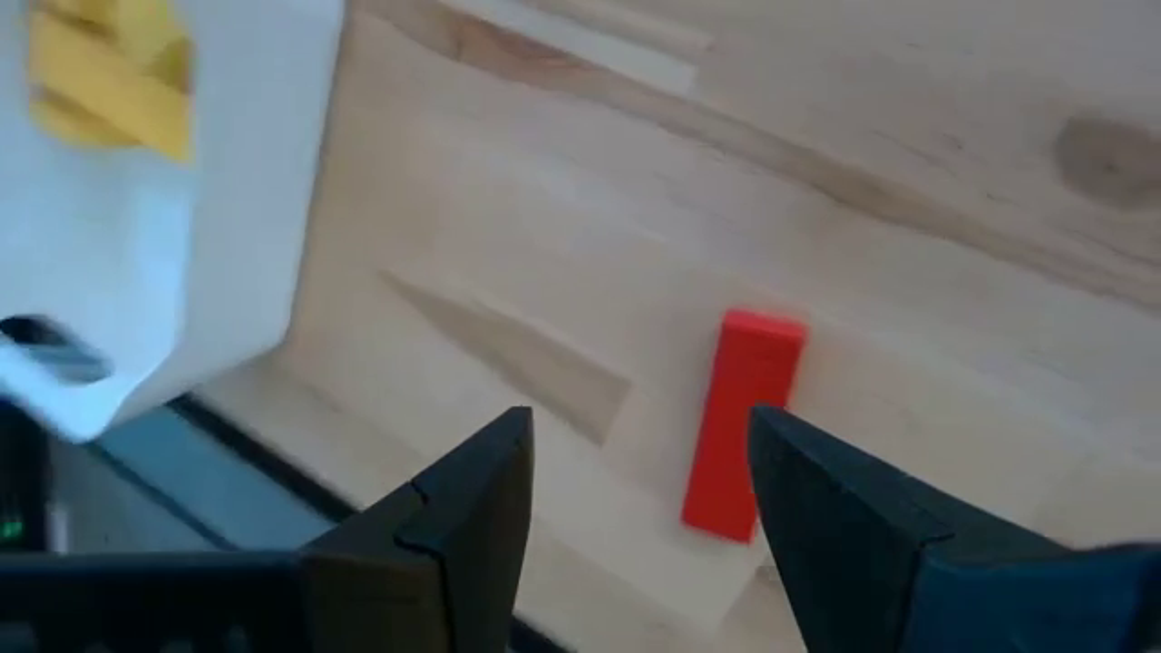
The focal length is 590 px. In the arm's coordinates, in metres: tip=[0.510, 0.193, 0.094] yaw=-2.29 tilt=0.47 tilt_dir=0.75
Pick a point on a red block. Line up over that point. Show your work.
Red block: pixel (759, 341)
Where the gripper would land: (750, 312)
Gap right in the picture ≈ 0.005 m
Gap up in the picture ≈ -0.007 m
Picture right, in the arm's axes = (cos(yaw), sin(yaw)) = (cos(-2.29), sin(-2.29)) = (-0.659, -0.752)
Picture up, in the arm's axes = (-sin(yaw), cos(yaw)) = (0.752, -0.659)
Move = gap right × picture right + gap up × picture up = 0.005 × (-0.659, -0.752) + (-0.007) × (0.752, -0.659) = (-0.009, 0.001) m
Target = tip + move = (0.510, 0.193) + (-0.009, 0.001) = (0.501, 0.194) m
Length of the move = √((-0.009)² + 0.001²) = 0.009 m
Lined up before moving (within 0.02 m)? 0.009 < 0.02, so yes
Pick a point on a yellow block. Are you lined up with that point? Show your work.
Yellow block: pixel (82, 69)
Where the gripper would land: (750, 312)
Gap right in the picture ≈ -0.264 m
Gap up in the picture ≈ 0.077 m
Picture right, in the arm's axes = (cos(yaw), sin(yaw)) = (cos(-2.29), sin(-2.29)) = (-0.659, -0.752)
Picture up, in the arm's axes = (-sin(yaw), cos(yaw)) = (0.752, -0.659)
Move = gap right × picture right + gap up × picture up = -0.264 × (-0.659, -0.752) + 0.077 × (0.752, -0.659) = (0.232, 0.148) m
Target = tip + move = (0.510, 0.193) + (0.232, 0.148) = (0.742, 0.341) m
Length of the move = √(0.232² + 0.148²) = 0.275 m
Lined up (within 0.02 m)? 0.275 ≥ 0.02, so no
